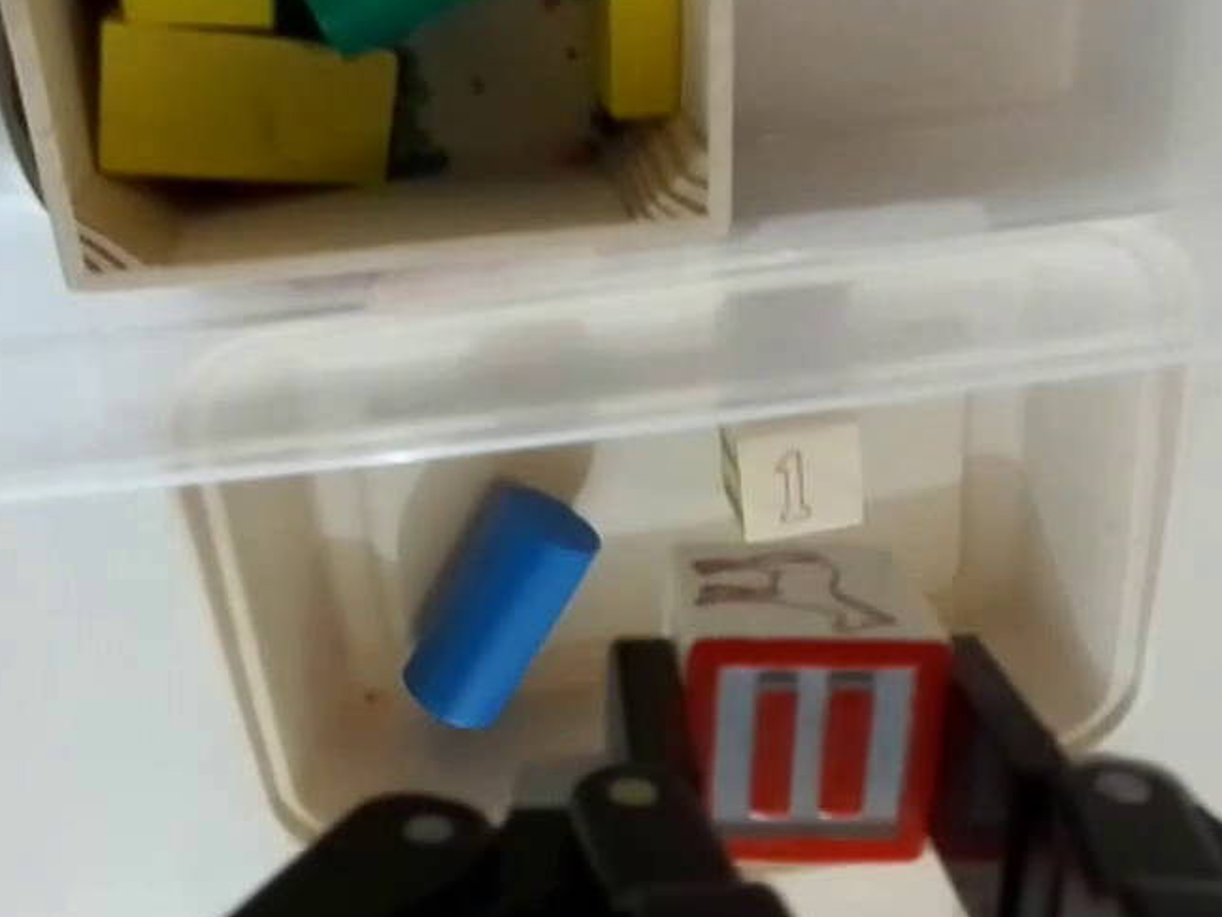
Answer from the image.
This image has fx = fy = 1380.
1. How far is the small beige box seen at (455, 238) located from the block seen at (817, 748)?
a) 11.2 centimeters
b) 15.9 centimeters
b
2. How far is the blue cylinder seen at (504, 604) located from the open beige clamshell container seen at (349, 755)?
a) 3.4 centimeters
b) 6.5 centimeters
b
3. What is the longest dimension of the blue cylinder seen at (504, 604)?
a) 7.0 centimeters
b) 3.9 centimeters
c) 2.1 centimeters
a
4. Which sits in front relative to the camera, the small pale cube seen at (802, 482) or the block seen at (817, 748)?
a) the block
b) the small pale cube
a
